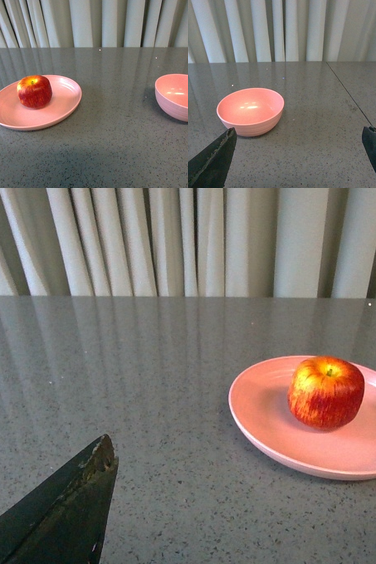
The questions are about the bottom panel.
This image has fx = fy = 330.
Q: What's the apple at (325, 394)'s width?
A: 0.067 m wide.
